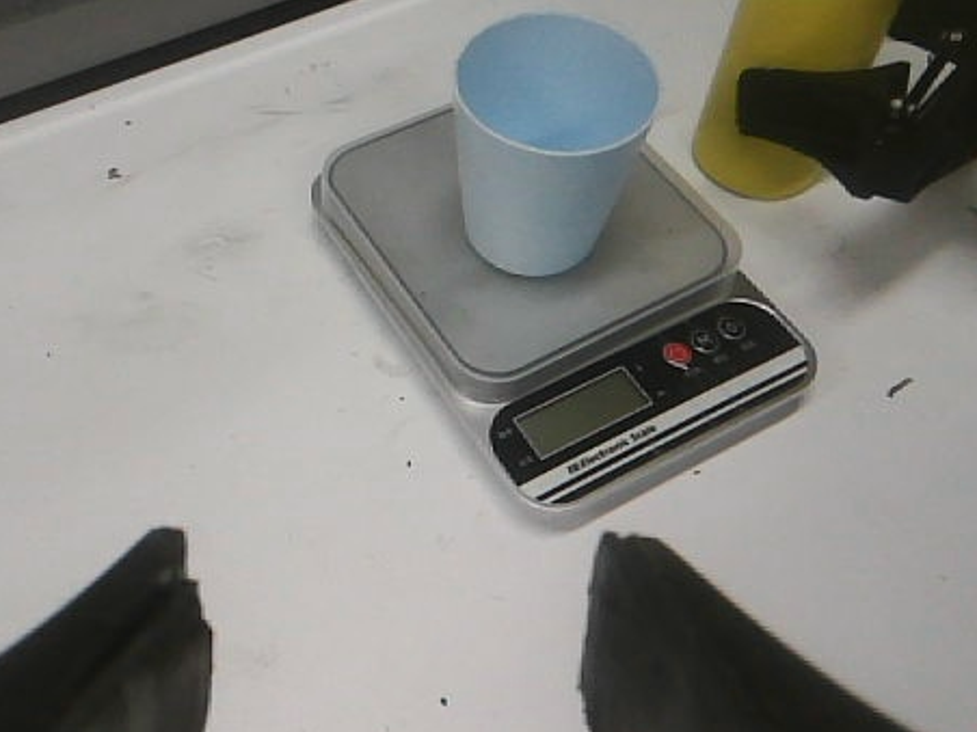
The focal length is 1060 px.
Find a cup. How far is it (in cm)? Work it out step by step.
Pixel: (558, 89)
Edge pixels: (556, 14), (556, 273)
Span in pixels = 273 − 14 = 259 px
Real span ≈ 10.0 cm
Distance from the camera = focal length × real span / span in pixels = 1060 × 10.0 / 259 = 40.9 cm
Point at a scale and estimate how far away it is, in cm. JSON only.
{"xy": [595, 378], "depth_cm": 42.8}
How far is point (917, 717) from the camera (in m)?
0.375
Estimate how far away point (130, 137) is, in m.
0.535
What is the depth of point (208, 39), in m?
0.575
